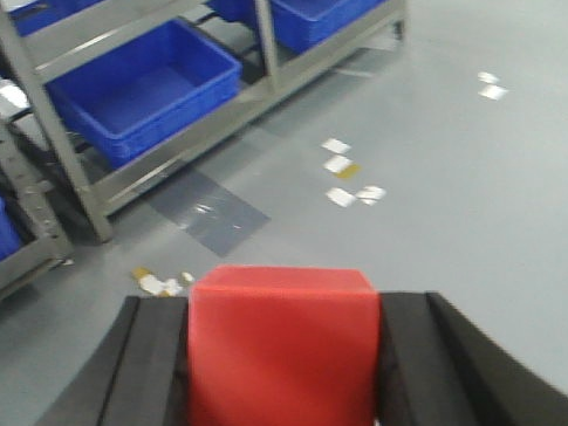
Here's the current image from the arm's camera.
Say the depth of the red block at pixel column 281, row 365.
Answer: Depth: 0.11 m.
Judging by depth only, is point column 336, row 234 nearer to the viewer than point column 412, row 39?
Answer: Yes.
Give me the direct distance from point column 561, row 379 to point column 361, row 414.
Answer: Roughly 1.15 m in a straight line.
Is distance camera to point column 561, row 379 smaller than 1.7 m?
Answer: Yes.
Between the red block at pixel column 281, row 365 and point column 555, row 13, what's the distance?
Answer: Just about 2.13 m.
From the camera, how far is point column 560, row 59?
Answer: It's roughly 1.74 m from the lens.
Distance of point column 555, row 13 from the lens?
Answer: Its depth is about 1.92 m.
